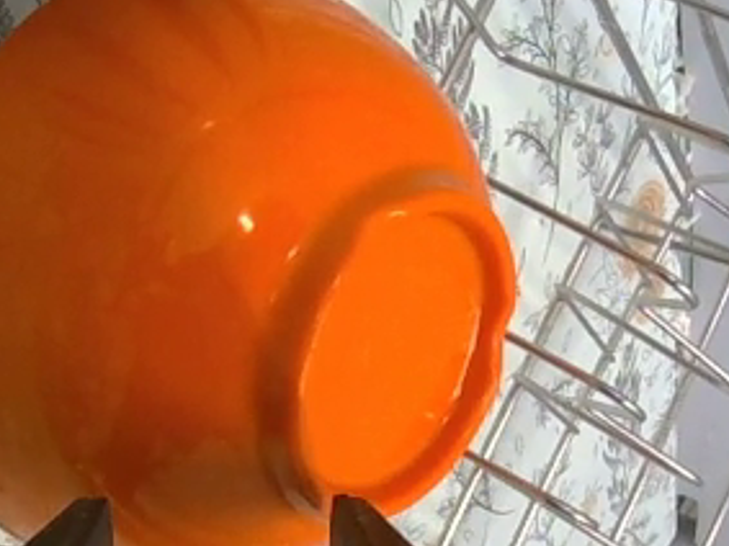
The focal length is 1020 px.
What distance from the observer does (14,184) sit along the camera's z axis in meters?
0.137

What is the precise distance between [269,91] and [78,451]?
0.186ft

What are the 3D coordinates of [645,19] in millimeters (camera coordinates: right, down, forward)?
(98, -89, 389)

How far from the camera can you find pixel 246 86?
5.45 inches

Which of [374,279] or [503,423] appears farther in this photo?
[503,423]

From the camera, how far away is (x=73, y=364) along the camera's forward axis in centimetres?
13.5

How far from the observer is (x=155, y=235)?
13.2cm

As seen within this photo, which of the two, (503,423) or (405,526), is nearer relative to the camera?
(405,526)

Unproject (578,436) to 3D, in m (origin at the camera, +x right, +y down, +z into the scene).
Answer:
(0.092, 0.072, 0.451)

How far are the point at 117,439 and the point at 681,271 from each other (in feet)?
1.316

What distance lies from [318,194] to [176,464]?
42 millimetres

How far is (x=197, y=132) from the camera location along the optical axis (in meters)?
0.135

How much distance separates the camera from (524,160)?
1.137 ft

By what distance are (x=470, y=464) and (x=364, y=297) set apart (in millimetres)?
249

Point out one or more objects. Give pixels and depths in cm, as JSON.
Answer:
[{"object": "orange bowl", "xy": [179, 328], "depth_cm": 13.3}]

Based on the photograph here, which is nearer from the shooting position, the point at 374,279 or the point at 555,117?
the point at 374,279

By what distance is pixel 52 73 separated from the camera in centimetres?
14.0

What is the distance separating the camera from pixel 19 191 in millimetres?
136
